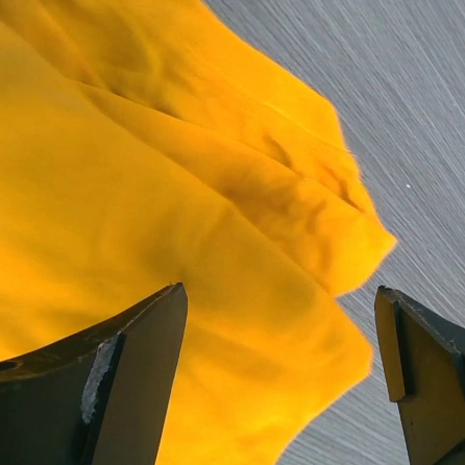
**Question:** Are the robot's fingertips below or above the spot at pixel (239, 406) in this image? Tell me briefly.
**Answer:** The robot's fingertips appear above the spot at pixel (239, 406) in the image.

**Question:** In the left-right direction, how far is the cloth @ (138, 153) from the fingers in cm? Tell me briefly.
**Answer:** About 5.1 centimeters left.

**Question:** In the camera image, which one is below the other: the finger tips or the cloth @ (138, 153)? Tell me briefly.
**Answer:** The finger tips appear below the cloth @ (138, 153) in the camera image.

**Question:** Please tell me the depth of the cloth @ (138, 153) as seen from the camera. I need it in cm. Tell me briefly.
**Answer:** Around 14.5 centimeters.

